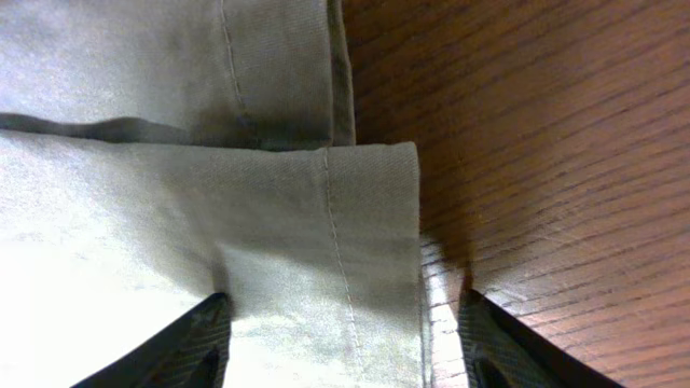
1. How much left-right adjustment before the fingers are lined up with the shorts at pixel x=216, y=194?
a. 3 cm left b. 3 cm right
a. 3 cm left
2. As the gripper's camera sees it, which way, up or down, to aim at the shorts at pixel x=216, y=194?
a. down b. up
b. up
